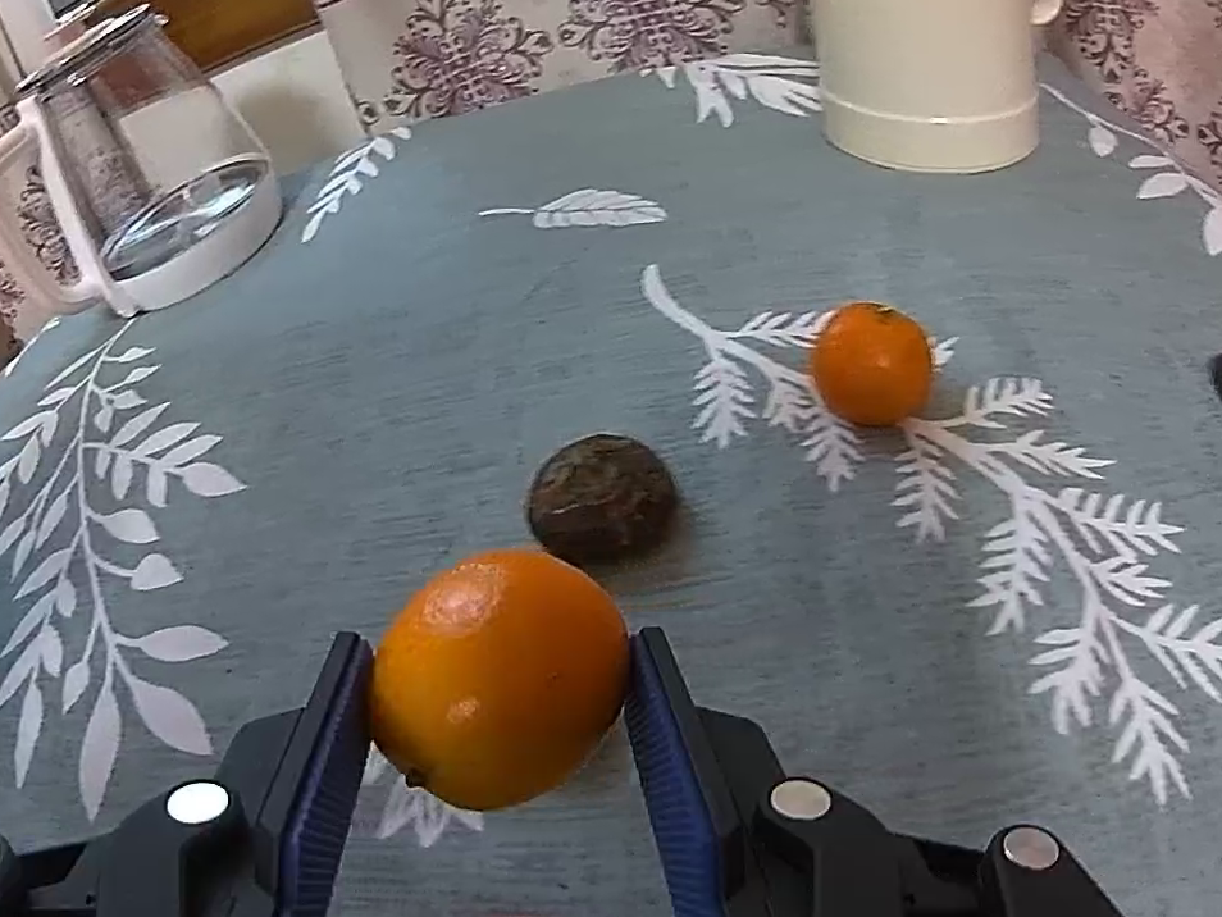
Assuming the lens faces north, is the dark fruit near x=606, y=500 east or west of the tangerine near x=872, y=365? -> West
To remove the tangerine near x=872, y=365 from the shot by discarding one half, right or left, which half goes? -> Right
